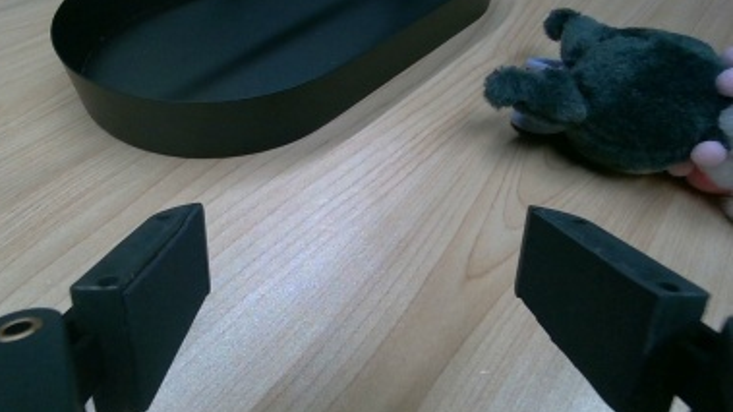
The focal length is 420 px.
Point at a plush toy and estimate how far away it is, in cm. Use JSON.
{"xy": [631, 97], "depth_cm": 16.3}
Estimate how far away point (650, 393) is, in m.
0.06
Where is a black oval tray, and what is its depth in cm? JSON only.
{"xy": [219, 62], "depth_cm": 22.8}
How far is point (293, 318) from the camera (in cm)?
14.1
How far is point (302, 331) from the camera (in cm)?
13.8
